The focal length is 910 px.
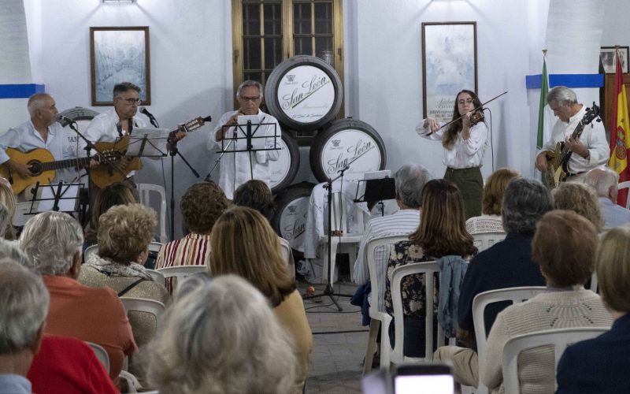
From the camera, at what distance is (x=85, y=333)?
267cm

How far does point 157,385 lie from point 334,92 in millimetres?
6872

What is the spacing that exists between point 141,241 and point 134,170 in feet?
14.1

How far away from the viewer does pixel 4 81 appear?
8.28m

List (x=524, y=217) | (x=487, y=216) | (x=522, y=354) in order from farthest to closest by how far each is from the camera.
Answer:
(x=487, y=216), (x=524, y=217), (x=522, y=354)

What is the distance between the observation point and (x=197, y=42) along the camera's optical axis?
861 cm

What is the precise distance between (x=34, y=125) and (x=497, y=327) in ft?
18.9

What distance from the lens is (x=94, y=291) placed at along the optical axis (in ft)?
8.82

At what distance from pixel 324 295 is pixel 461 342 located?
3.70m

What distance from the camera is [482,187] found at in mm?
7414

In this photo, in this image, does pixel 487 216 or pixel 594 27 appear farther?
pixel 594 27

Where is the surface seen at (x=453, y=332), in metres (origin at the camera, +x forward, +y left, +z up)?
(3.63, -0.55, -0.54)

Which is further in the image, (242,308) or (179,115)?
(179,115)

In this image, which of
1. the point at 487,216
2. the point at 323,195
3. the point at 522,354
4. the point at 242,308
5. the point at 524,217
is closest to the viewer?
the point at 242,308

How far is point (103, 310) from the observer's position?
105 inches

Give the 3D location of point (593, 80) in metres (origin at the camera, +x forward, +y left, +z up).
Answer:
(8.59, -2.63, 1.10)

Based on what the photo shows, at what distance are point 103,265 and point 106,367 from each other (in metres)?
0.78

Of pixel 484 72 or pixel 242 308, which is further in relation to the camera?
pixel 484 72

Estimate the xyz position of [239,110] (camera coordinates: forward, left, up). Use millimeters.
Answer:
(7547, 625, 717)

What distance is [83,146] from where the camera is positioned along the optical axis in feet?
25.2

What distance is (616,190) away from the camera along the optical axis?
4770 mm

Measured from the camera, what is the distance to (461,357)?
3203mm

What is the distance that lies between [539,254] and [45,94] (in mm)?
5740
